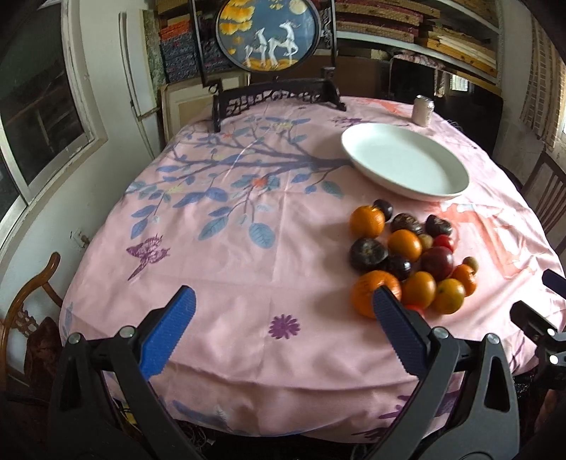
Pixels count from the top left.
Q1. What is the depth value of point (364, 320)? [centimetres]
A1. Around 17.4 centimetres.

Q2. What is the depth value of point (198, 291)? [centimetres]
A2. Around 20.4 centimetres.

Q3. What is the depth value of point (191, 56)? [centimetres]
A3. Around 107.5 centimetres.

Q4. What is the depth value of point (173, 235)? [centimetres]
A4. Around 26.2 centimetres.

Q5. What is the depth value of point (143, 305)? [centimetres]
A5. Around 18.7 centimetres.

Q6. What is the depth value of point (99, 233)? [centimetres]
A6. Around 26.2 centimetres.

